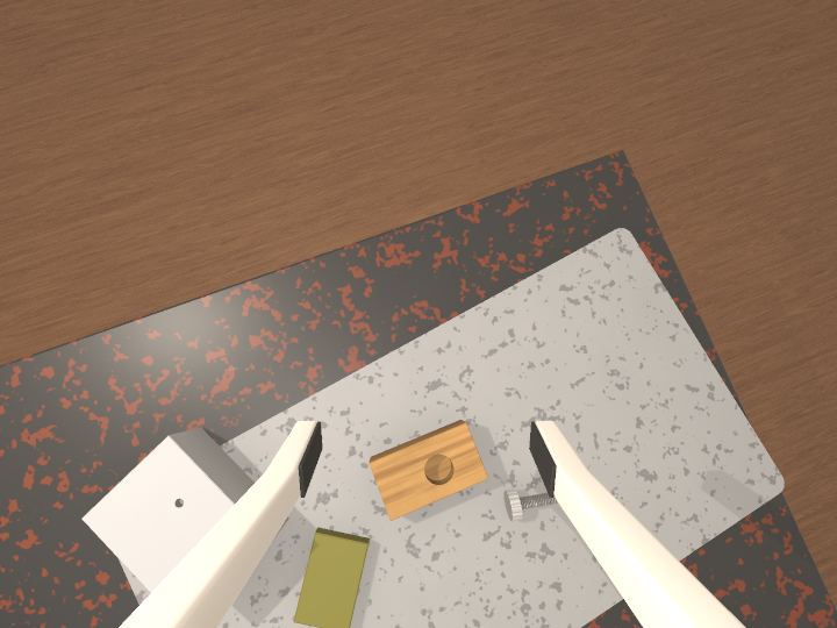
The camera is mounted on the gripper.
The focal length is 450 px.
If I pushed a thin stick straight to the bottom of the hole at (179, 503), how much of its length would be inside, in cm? approx. 0.6 centimetres
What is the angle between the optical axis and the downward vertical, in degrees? approx. 9 degrees
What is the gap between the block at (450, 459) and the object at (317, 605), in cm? approx. 2.2 centimetres
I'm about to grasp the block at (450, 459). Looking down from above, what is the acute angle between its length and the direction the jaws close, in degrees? approx. 21 degrees
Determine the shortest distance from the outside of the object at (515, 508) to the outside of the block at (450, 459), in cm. approx. 1.8 centimetres
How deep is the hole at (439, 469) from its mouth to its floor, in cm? approx. 1.3 centimetres
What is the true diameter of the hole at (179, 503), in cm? approx. 0.5 centimetres
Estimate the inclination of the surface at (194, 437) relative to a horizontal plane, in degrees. approx. 90 degrees
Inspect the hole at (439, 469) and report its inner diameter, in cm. approx. 1.9 centimetres
